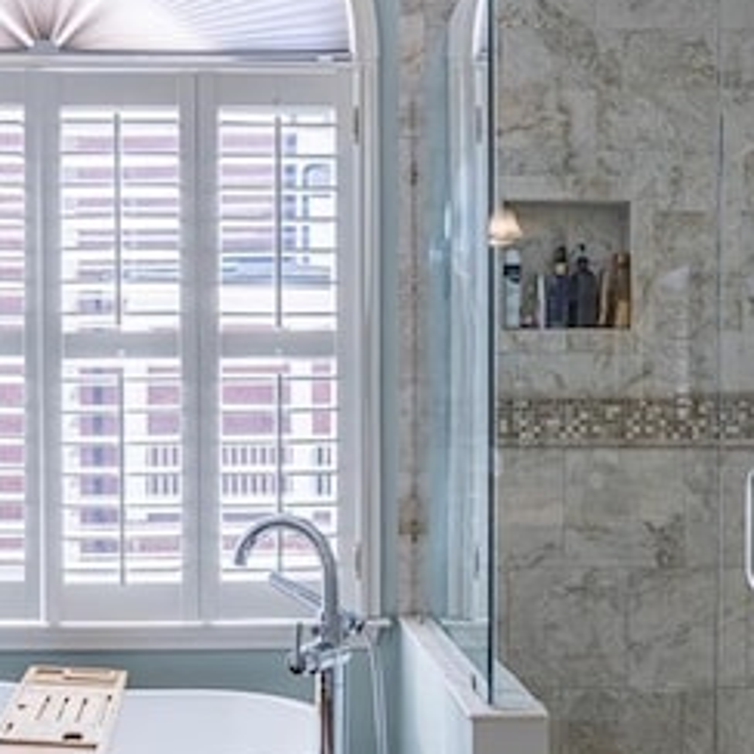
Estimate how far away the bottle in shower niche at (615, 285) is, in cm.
303.5
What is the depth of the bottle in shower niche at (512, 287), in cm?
280.1
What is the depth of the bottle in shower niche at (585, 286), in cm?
300.2
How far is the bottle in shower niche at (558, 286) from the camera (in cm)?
296.3
